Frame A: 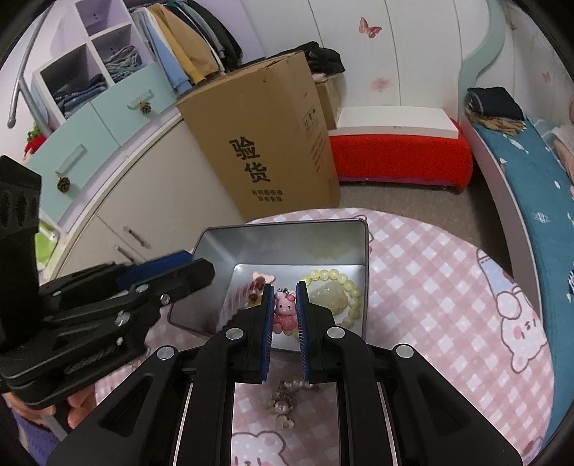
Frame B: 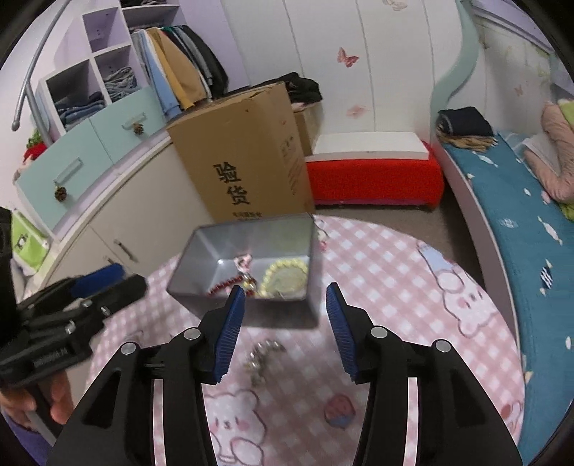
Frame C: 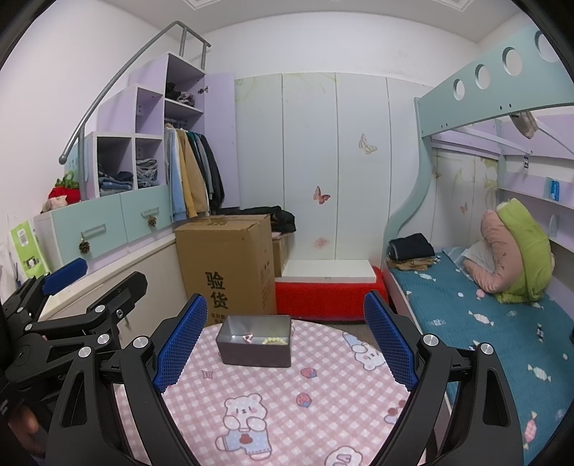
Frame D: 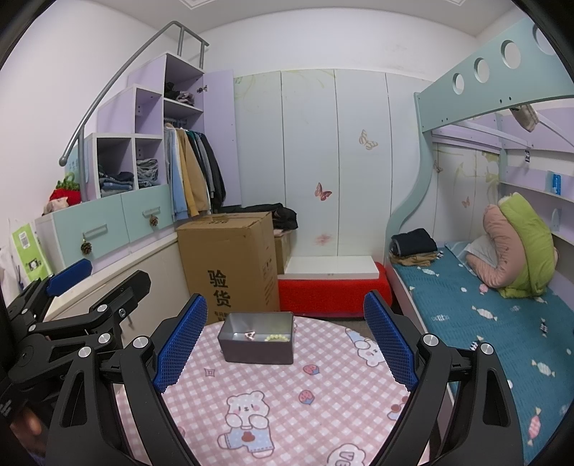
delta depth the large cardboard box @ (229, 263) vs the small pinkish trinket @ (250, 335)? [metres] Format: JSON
{"value_m": 0.580}
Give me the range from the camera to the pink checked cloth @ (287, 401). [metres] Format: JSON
{"value_m": 0.307}
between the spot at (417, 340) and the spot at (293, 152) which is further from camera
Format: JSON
{"value": "spot at (293, 152)"}
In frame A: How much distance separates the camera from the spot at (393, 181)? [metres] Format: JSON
{"value_m": 1.085}
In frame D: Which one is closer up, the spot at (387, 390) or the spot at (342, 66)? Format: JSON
{"value": "spot at (387, 390)"}
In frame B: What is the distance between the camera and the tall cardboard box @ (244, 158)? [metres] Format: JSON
{"value_m": 0.792}
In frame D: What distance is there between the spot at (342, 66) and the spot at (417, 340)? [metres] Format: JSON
{"value_m": 1.839}
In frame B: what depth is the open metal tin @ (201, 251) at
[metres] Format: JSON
{"value_m": 0.262}
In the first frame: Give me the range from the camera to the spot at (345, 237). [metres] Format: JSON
{"value_m": 0.168}
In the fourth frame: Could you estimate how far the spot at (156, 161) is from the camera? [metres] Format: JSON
{"value_m": 1.106}
